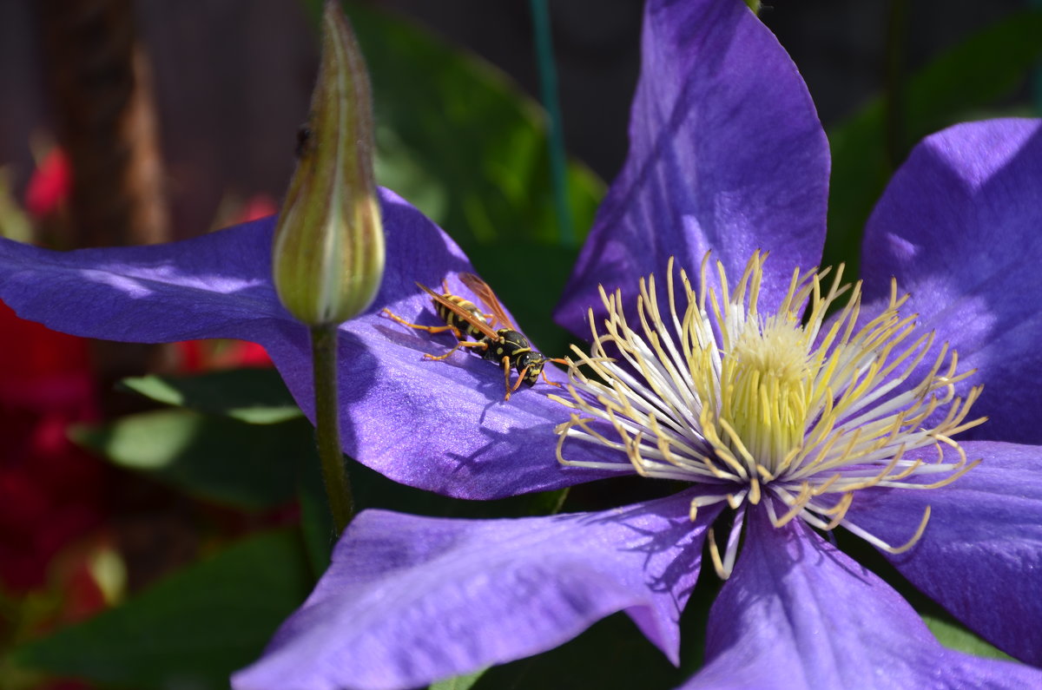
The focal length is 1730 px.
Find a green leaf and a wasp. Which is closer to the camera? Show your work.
Green leaf: at (207, 453), depth ≈ 19.4 cm
Wasp: at (484, 333), depth ≈ 15.0 cm
Compare the depths: 15.0 < 19.4
Closer: wasp
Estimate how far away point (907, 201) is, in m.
0.150
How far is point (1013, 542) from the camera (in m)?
0.135
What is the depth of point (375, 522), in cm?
12.5
